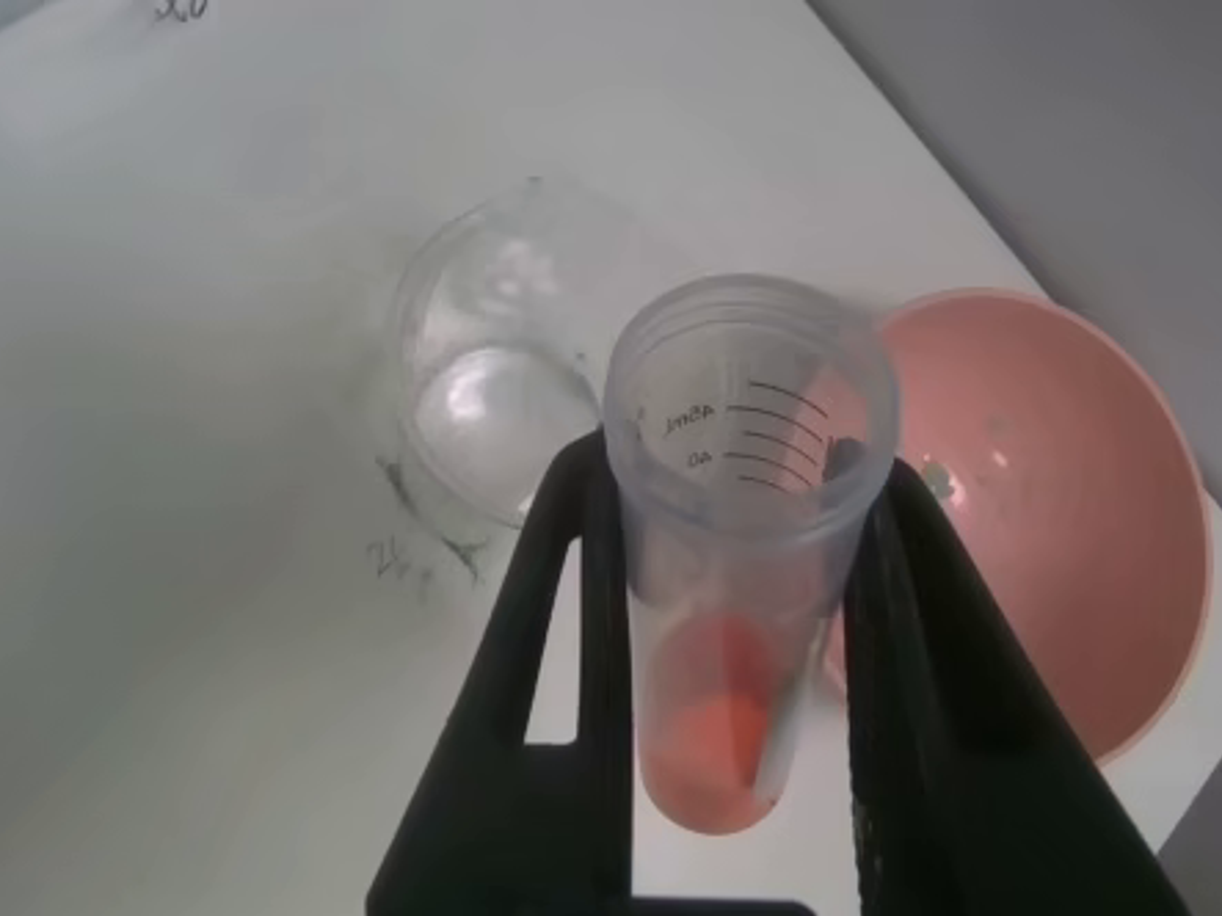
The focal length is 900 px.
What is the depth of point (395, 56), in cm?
30.7
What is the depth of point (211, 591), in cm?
27.0
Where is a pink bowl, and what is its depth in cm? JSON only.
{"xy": [1044, 445], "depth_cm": 32.3}
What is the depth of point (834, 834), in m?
0.32
